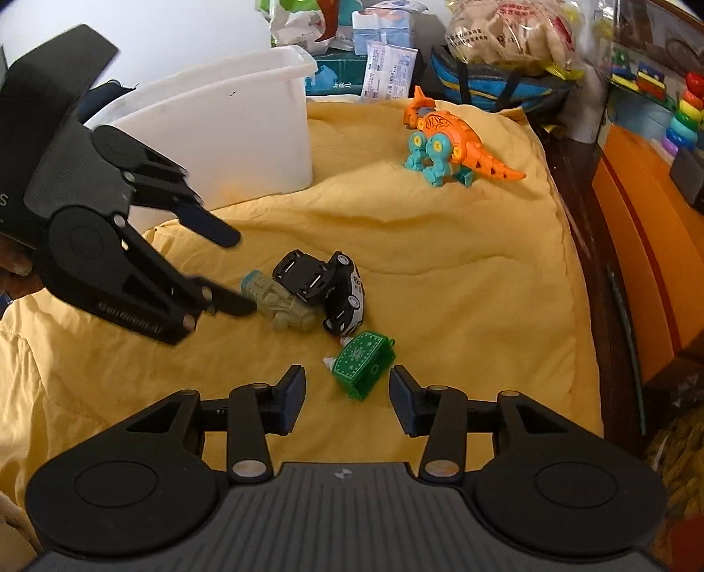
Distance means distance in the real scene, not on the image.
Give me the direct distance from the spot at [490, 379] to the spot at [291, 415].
about 5.3 inches

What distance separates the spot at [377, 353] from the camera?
about 7.4 inches

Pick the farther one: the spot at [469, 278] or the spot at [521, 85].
the spot at [521, 85]

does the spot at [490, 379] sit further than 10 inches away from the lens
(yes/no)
no

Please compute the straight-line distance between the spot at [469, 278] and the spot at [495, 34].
about 16.1 inches

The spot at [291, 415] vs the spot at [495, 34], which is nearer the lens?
the spot at [291, 415]

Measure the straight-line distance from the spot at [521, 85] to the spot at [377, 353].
about 16.9 inches

